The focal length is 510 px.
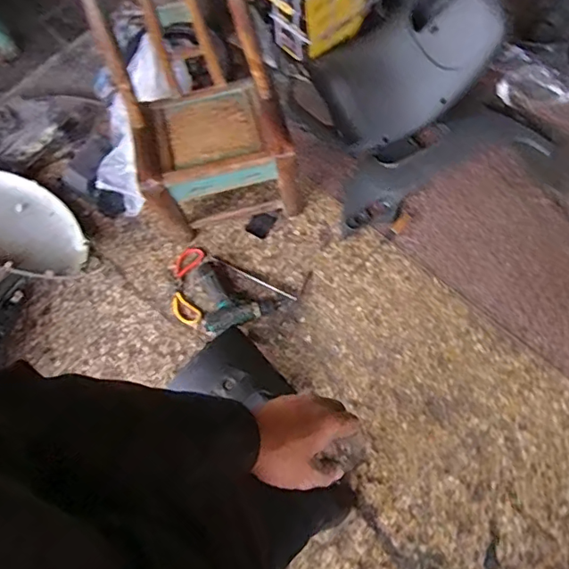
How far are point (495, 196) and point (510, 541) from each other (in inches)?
37.34

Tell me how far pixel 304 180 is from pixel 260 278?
34.0 centimetres

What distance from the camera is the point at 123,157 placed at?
148.6 centimetres

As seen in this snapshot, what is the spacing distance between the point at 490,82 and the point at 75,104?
4.417ft

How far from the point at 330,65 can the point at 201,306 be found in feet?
2.805

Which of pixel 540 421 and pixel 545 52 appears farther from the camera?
pixel 545 52

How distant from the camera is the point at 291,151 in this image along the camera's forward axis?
1.257 meters

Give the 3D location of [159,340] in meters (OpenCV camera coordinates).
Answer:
(-0.346, 0.152, 1.474)

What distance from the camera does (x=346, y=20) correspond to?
1.661 meters

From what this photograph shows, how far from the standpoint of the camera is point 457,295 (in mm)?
1448

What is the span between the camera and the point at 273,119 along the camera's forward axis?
128.4 centimetres

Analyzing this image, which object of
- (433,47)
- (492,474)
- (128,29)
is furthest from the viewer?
(128,29)

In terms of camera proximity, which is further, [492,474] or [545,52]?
[545,52]

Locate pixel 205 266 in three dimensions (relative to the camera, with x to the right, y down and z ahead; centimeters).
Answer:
(-22.8, -5.7, 152.6)

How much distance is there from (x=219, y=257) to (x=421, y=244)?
23.63 inches

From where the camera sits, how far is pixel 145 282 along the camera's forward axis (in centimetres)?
152.0

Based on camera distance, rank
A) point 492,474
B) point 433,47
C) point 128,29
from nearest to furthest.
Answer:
point 492,474, point 433,47, point 128,29

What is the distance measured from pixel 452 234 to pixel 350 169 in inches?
14.50

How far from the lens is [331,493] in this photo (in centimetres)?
131.0

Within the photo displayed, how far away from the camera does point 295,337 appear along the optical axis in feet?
4.738

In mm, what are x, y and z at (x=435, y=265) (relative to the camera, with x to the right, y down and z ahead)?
(446, -58, 1480)

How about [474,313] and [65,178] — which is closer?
[474,313]

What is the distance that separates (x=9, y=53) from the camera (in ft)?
5.659
